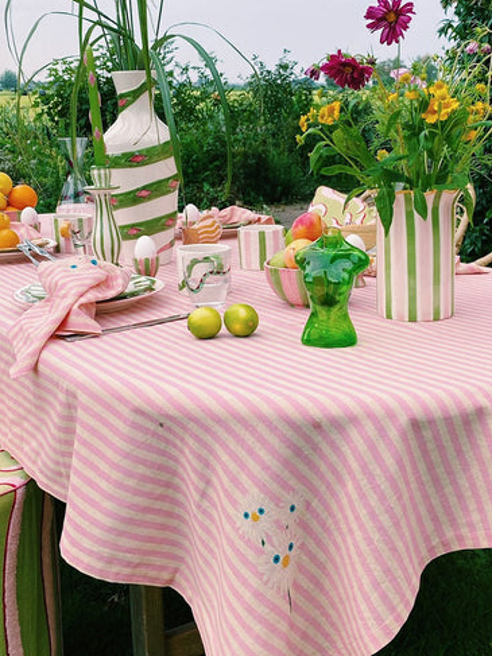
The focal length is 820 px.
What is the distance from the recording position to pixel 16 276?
2073 mm

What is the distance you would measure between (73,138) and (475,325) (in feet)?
3.35

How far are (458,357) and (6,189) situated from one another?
1772 millimetres

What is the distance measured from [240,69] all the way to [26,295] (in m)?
5.84

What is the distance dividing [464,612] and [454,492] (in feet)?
3.65

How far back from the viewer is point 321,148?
151cm

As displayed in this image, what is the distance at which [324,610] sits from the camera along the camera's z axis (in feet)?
3.88

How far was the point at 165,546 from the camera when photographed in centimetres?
127

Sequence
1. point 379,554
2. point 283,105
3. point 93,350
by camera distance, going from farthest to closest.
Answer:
point 283,105
point 93,350
point 379,554

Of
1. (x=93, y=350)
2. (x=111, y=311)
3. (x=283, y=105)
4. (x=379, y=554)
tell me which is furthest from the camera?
(x=283, y=105)

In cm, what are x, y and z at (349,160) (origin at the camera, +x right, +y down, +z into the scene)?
(19, -31, 153)

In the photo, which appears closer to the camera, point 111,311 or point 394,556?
point 394,556

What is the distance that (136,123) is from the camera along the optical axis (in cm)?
206

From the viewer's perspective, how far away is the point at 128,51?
2.05 metres

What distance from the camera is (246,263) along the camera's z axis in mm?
2123

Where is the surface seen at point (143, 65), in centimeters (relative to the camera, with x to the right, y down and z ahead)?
(-26, -66, 206)

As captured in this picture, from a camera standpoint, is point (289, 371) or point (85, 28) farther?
point (85, 28)

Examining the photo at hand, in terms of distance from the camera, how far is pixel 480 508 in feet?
3.83

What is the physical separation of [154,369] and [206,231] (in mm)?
1060

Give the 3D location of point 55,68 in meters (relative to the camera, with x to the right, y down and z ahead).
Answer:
(-1.49, -2.04, 6.49)

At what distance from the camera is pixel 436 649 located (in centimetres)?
196

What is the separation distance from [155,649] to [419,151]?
1.13 meters

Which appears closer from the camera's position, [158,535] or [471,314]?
[158,535]
